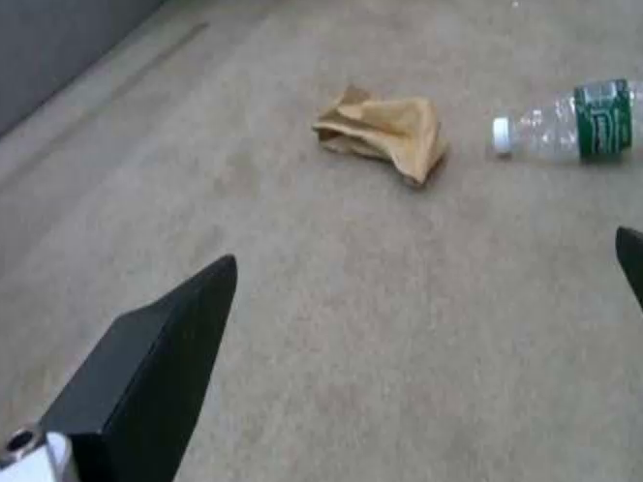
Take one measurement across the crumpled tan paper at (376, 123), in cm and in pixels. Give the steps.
Actual size ≈ 15.5 cm
Edges: (330, 105), (445, 151)
Apparent size = √((445 - 330)² + (151 - 105)²) = 124 px
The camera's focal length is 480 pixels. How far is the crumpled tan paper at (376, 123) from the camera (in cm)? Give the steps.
Distance from the camera = focal length × actual size / apparent size = 480 × 15.5 / 124 = 60.0 cm
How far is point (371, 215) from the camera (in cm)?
53.2
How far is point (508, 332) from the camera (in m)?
0.40
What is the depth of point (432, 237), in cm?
49.2
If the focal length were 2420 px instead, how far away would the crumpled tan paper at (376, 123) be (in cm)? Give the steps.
Distance from the camera = focal length × actual size / apparent size = 2420 × 15.5 / 124 = 302.5 cm
